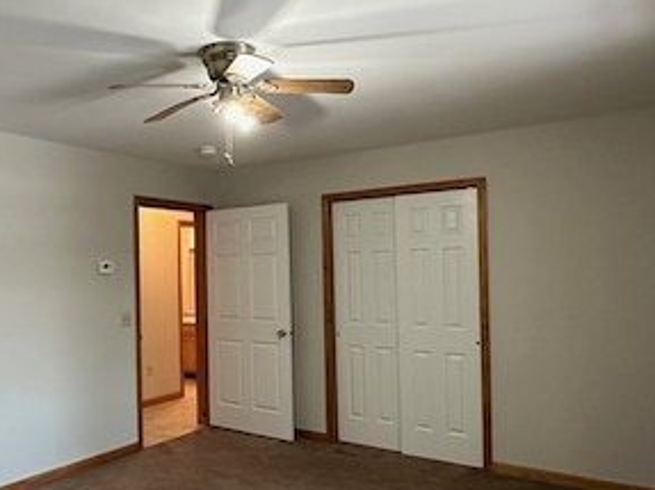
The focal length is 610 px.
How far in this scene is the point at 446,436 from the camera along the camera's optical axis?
461 centimetres

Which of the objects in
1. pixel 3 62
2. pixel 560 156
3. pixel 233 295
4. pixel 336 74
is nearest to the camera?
pixel 3 62

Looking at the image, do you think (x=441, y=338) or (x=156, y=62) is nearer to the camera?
(x=156, y=62)

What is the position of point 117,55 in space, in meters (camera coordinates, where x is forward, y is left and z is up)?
(2.48, 0.90, 0.80)

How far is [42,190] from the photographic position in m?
3.95

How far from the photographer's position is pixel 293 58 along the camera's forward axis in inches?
107

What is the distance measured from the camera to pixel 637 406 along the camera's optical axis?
4060 mm

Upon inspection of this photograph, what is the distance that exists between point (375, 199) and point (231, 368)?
195cm

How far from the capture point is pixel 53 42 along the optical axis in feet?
7.49

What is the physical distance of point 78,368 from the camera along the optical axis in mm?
4157

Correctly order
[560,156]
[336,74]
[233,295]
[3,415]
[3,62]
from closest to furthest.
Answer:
[3,62] < [336,74] < [3,415] < [560,156] < [233,295]

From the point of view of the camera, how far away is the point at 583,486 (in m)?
4.15

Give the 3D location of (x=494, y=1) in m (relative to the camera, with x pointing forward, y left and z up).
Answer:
(2.29, -0.55, 0.85)

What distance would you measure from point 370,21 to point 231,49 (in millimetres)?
541

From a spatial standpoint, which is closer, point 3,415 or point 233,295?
point 3,415

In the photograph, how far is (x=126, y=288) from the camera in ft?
15.2

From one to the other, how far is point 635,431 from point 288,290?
2.53m

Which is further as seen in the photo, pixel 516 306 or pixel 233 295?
pixel 233 295

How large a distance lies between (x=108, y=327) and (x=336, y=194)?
2.11 metres

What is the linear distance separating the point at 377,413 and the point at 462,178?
1906mm

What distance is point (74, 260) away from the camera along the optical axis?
417 centimetres

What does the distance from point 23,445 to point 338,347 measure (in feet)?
8.30

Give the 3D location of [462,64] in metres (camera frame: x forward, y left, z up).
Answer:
(2.98, -0.58, 0.82)
